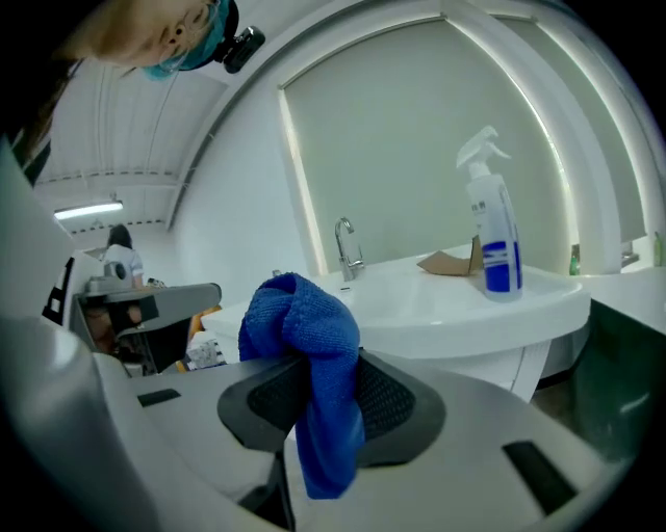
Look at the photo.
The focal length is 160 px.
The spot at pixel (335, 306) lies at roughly 9.5cm from the camera.
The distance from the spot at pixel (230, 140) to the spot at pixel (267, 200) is 103.2cm.
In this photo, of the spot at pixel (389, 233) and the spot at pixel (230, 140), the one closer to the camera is the spot at pixel (389, 233).
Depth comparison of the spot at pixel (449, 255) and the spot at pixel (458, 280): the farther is the spot at pixel (449, 255).
